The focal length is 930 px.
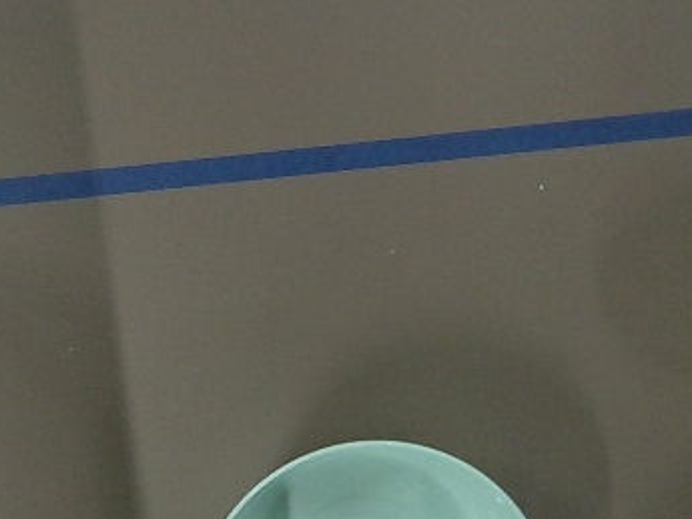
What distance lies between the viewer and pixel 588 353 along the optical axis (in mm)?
355

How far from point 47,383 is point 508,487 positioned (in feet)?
0.581

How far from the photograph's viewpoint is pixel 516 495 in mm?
356

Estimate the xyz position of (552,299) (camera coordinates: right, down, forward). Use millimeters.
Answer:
(77, 15, 353)

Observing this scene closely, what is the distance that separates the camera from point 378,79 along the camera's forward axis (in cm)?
34.6

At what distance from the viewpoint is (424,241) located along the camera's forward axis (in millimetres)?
349

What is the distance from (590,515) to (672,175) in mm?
131

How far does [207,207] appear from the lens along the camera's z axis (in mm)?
344

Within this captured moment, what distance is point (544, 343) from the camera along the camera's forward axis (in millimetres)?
354

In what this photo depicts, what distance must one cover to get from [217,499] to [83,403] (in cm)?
6.2

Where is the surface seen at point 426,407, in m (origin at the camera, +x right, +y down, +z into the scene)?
(0.030, 0.056, 0.352)

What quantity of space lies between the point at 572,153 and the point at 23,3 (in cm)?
21.1

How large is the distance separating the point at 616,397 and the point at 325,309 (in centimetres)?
11.4

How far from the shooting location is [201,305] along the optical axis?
0.345 meters

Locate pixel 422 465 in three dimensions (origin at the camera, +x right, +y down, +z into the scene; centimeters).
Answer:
(2.8, 7.6, 34.5)

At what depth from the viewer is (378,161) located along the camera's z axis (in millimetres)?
347

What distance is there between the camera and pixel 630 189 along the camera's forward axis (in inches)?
13.92

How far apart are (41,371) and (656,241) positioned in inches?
9.23
